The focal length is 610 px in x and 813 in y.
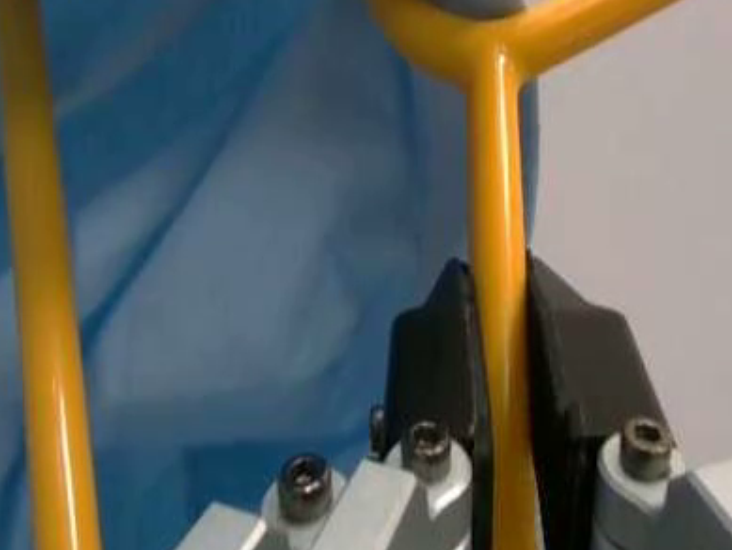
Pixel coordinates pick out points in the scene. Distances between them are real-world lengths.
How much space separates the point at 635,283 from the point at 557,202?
0.306 feet

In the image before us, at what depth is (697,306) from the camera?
20.79 inches

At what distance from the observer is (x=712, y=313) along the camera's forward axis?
52.3cm

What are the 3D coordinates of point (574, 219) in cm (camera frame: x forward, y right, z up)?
(57.4, 20.2, 4.0)

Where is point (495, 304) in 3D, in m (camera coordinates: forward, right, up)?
(0.119, 0.026, -0.004)

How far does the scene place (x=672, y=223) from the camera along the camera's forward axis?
540 millimetres

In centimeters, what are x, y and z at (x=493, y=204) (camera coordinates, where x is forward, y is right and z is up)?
(12.5, 2.7, 1.1)

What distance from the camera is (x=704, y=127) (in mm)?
531

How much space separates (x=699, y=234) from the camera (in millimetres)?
530

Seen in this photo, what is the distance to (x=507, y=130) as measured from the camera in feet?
0.426

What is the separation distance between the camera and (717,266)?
0.523 meters

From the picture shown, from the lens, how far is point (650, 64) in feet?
1.811

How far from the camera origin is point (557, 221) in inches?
22.84
